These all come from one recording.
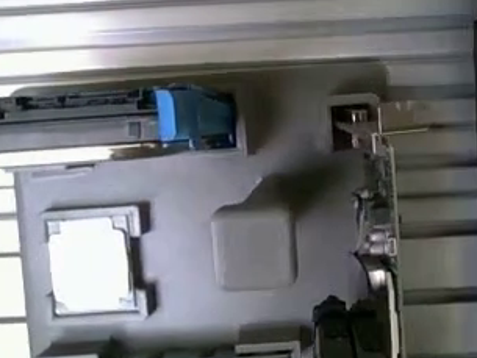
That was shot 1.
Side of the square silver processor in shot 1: left.
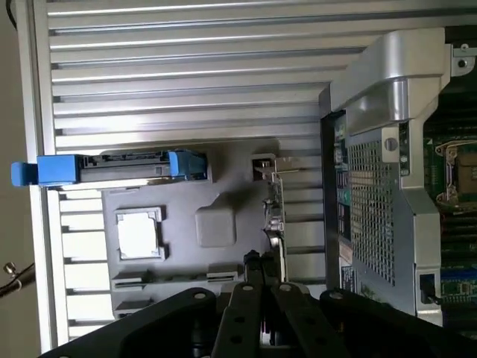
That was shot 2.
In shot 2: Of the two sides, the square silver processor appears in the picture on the left.
